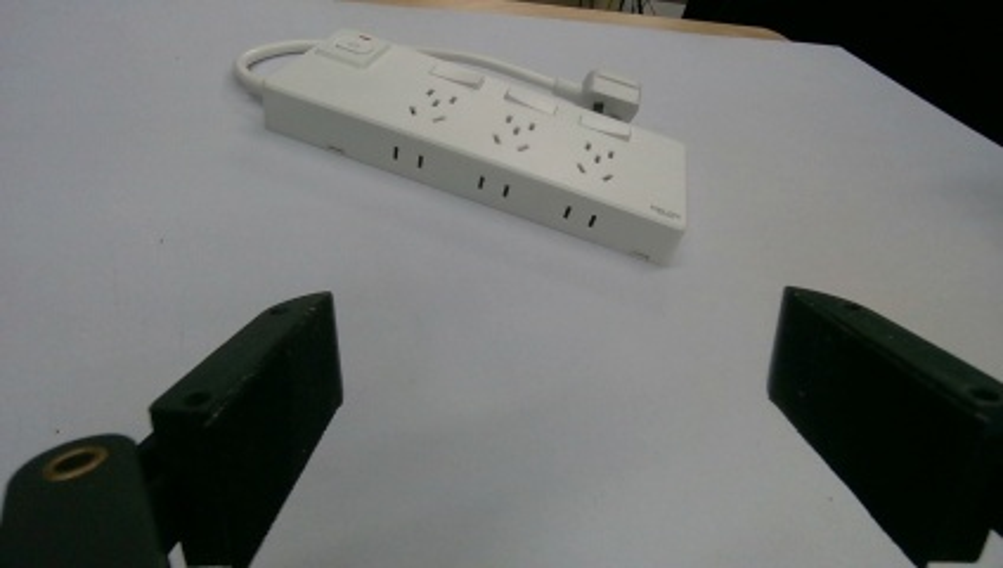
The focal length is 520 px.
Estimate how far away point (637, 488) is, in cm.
17.0
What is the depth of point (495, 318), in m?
0.207
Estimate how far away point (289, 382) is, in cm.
7.8
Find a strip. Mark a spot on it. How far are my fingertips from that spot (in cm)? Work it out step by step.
Where the fingertips would meet: pixel (545, 318), depth ≈ 11.4 cm
Strip: pixel (474, 143), depth ≈ 24.7 cm
Ahead = object depth - fingertip depth = 24.7 - 11.4 = 13.3 cm
Right of the fingertips ≈ -2.3 cm
Down from the fingertips ≈ -7.5 cm
Distance = √(ahead² + right² + down²) = √(13.3² + (-2.3)² + (-7.5)²) = 15.4 cm
